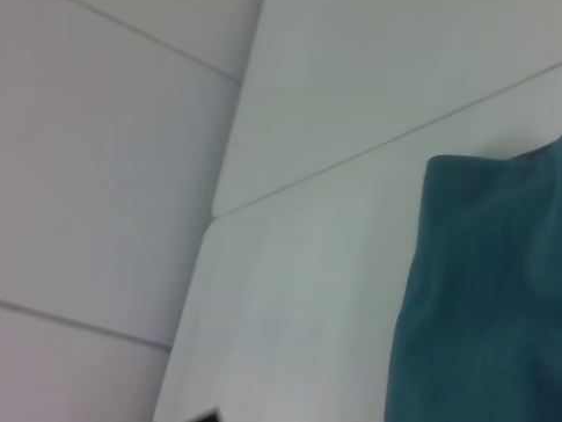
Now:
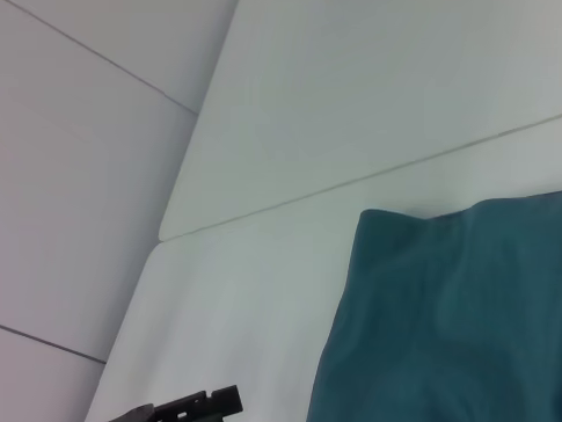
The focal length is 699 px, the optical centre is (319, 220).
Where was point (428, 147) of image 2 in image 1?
[500, 78]
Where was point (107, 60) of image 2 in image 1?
[143, 35]
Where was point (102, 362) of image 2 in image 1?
[168, 349]
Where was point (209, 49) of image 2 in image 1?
[247, 13]
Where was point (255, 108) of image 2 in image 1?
[300, 67]
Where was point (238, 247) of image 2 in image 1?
[295, 216]
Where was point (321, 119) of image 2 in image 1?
[373, 67]
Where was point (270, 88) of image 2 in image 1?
[315, 43]
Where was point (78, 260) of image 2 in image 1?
[133, 245]
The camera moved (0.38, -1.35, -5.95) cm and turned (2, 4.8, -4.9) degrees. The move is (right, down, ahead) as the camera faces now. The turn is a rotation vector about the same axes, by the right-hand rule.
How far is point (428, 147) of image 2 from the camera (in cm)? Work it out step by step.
Match in image 1: (500, 78)
Lens distortion: small
With the camera's turn undone = (500, 78) rotated by (-2, -4.8, 4.9) degrees = (448, 119)
Disparity in y = 119 - 147 = -28 px
Pixels from centre = 119 - 220 = -101 px
Depth = (focal length * move down - pixels from centre * move ahead) / disparity = (699 * (-1.35) - (-101) * (-5.95)) / (-28) = (-943.65 - 600.95) / (-28) = -1544.6 / (-28) = 55.2 cm
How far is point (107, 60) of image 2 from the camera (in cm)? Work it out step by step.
Match in image 1: (143, 35)
Lens distortion: small
With the camera's turn undone = (143, 35) rotated by (-2, -4.8, 4.9) degrees = (97, 40)
Disparity in y = 40 - 60 = -20 px
Pixels from centre = 40 - 220 = -180 px
Depth = (focal length * move down - pixels from centre * move ahead) / disparity = (699 * (-1.35) - (-180) * (-5.95)) / (-20) = (-943.65 - 1071) / (-20) = -2014.65 / (-20) = 100.7 cm
